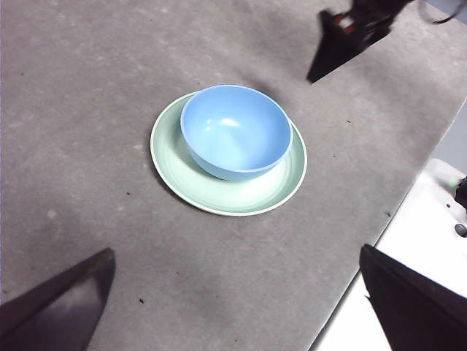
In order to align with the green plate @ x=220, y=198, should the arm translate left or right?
The green plate @ x=220, y=198? left.
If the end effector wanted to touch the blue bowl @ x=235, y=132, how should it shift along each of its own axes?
The fingertips will meet the blue bowl @ x=235, y=132 after a gripper-frame move of 1 centimeter to the left, 3 centimeters down and 34 centimeters forward.
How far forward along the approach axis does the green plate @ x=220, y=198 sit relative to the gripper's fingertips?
Approx. 26 centimeters.
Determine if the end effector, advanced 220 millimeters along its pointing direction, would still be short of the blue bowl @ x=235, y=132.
Yes
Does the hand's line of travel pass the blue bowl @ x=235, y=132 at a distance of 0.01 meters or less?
No
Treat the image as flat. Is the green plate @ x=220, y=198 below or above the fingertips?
In the image, the green plate @ x=220, y=198 is above the fingertips.
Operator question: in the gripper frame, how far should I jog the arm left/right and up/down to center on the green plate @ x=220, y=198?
The gripper should go 2 centimeters to the left and 9 centimeters down.
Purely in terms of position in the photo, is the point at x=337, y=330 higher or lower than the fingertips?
The point at x=337, y=330 is lower in the photo.
